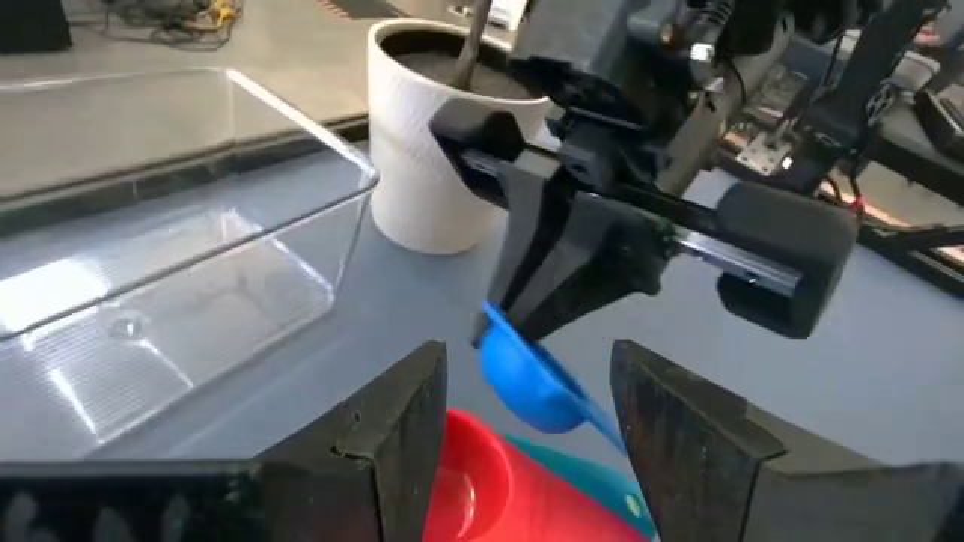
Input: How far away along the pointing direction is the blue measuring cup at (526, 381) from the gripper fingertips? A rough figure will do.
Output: The blue measuring cup at (526, 381) is 2 in ahead.
